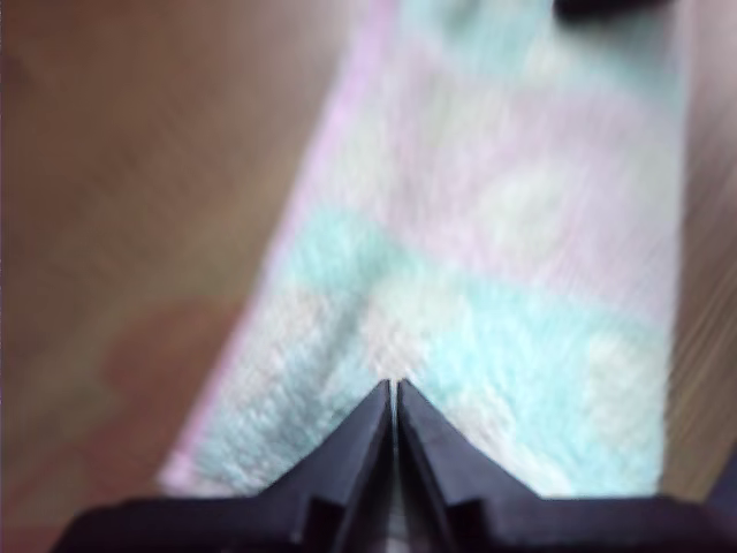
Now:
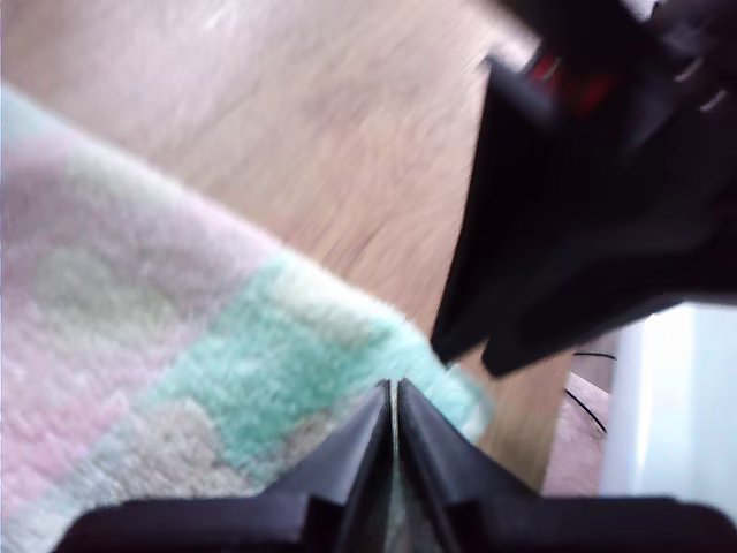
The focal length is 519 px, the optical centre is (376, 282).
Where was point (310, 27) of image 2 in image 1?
out of view
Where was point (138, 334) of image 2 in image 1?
[471, 118]
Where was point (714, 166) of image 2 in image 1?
out of view
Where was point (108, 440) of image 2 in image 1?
[455, 188]
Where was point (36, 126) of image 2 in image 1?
out of view
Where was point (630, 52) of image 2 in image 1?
out of view
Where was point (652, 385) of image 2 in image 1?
out of view
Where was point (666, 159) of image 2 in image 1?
out of view
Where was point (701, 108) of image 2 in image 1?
out of view
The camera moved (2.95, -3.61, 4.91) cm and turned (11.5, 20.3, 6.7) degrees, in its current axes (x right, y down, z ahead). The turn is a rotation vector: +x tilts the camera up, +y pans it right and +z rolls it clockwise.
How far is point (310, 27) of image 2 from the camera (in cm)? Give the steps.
In image 1: out of view, so can't triangulate
Estimated depth ≈ 28.3 cm
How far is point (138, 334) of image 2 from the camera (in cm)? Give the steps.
In image 1: (471, 118)
Lens distortion: small
With the camera's turn undone = (471, 118) rotated by (-11.5, -20.3, -6.7) degrees = (272, 229)
Shift in x = 272 - 138 = 134 px
Pixels from centre = 272 - 376 = -104 px
Depth = (focal length * move right - pixels from centre * move ahead) / shift = (519 * 2.95 - (-104) * 4.91) / 134 = (1531.05 - (-510.64)) / 134 = 2041.69 / 134 = 15.2 cm
